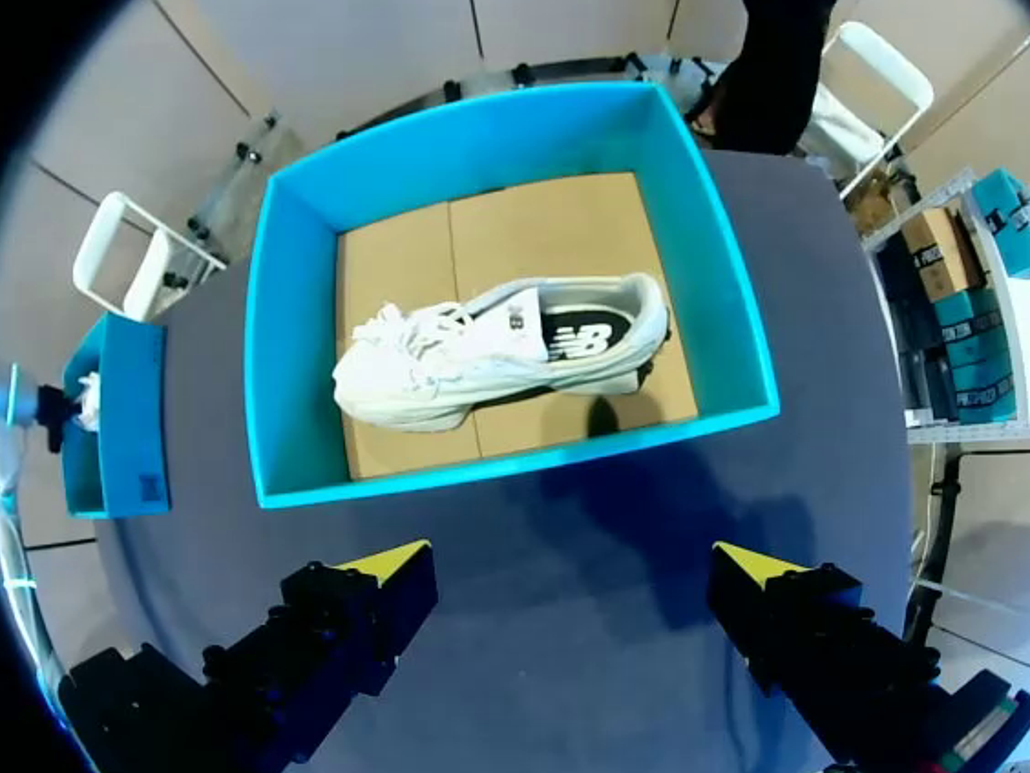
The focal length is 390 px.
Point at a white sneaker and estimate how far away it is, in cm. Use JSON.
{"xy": [493, 355], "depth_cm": 25.0}
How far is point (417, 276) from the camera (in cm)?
36.0
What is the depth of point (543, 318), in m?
0.320
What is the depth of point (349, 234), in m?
0.359
